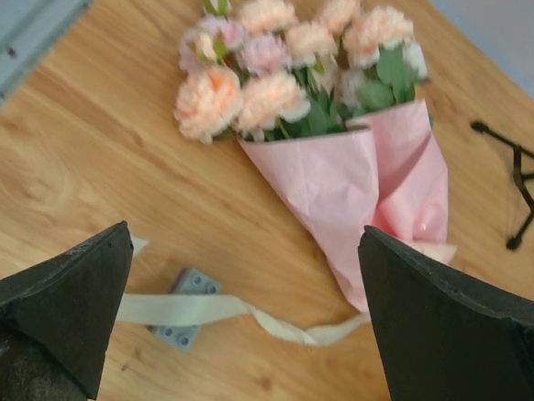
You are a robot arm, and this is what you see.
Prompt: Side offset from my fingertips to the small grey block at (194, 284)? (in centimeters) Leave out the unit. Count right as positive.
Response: -4.6

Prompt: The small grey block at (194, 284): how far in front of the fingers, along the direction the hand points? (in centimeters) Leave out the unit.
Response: 6.9

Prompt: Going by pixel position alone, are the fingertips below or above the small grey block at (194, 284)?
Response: above

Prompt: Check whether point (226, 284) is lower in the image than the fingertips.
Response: yes

